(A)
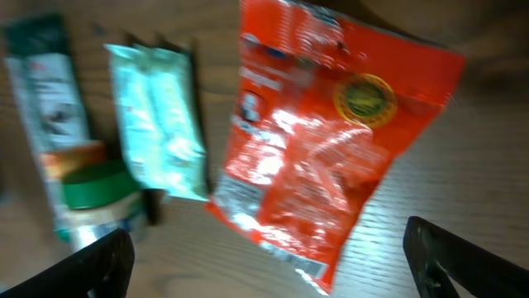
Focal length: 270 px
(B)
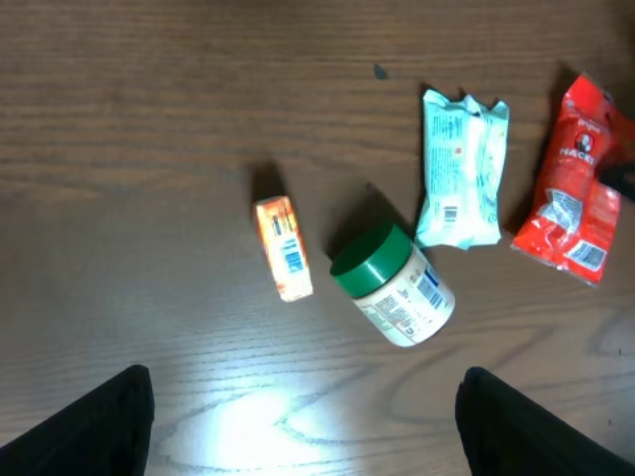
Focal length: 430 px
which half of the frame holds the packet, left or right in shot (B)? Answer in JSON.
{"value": "right"}

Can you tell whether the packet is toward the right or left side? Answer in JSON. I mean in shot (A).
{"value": "left"}

